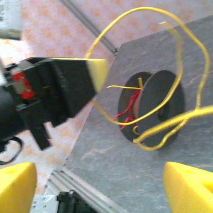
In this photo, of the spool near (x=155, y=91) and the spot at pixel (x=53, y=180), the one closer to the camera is the spool near (x=155, y=91).
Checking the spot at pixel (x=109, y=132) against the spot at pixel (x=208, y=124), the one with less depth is the spot at pixel (x=208, y=124).
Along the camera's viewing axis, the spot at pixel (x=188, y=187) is 7.1 centimetres out.
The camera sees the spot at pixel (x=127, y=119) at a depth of 43.9 centimetres.
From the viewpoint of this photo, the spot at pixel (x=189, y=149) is 45.0 centimetres away.
